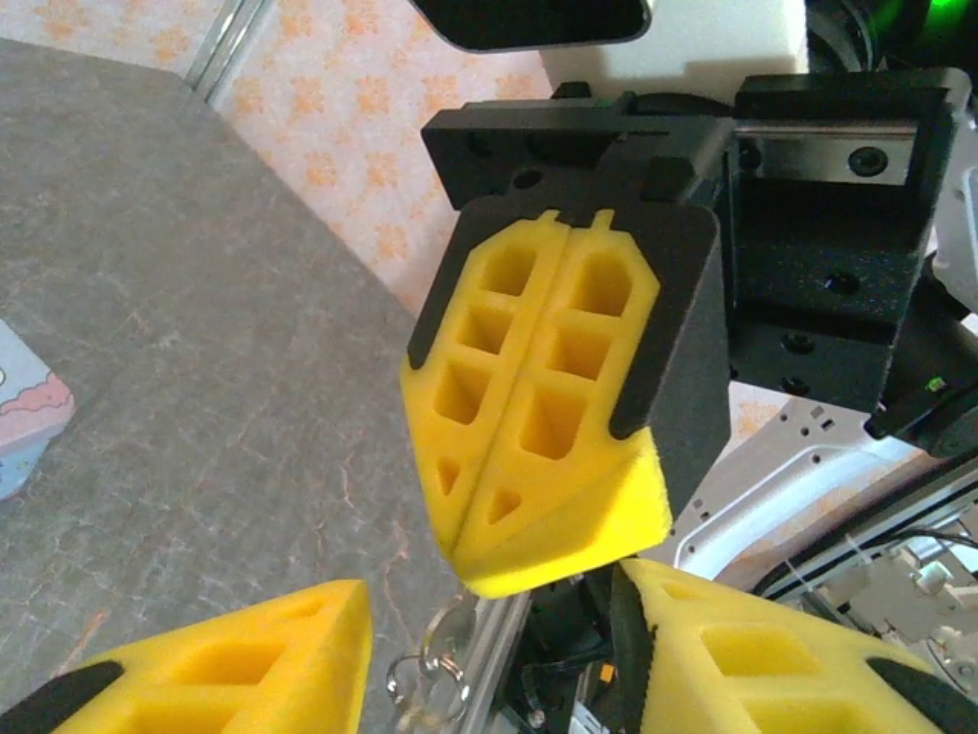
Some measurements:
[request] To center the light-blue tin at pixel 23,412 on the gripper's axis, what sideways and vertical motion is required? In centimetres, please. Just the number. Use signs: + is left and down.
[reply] 22.1, 7.0
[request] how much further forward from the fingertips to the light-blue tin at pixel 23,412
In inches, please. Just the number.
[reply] 6.8
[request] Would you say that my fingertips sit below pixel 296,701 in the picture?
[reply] no
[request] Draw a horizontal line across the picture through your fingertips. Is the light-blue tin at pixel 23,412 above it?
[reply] yes
